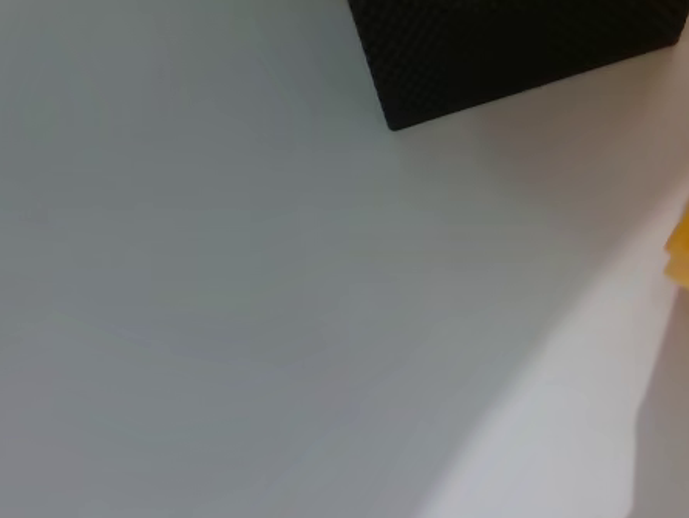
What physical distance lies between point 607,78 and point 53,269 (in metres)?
0.142

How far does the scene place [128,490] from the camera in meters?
0.215

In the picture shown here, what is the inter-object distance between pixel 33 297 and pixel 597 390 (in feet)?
0.445

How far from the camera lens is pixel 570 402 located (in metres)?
0.204

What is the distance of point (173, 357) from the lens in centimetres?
22.2

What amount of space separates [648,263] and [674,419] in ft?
0.115

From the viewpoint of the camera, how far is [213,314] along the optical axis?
223 mm

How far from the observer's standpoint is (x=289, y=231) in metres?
0.225

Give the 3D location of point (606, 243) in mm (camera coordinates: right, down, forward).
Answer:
(59, -3, 212)

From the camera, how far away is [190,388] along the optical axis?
21.9 cm

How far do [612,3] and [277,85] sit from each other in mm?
83

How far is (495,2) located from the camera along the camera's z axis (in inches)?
7.29

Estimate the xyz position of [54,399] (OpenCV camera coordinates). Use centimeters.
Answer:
(-6.9, 3.3, 22.4)

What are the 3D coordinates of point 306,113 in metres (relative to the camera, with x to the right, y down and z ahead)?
(-0.009, -0.036, 0.233)

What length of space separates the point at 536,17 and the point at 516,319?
0.065 meters

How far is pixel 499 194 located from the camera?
22.0 centimetres

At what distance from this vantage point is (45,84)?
247 millimetres

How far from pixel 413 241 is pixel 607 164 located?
0.158ft
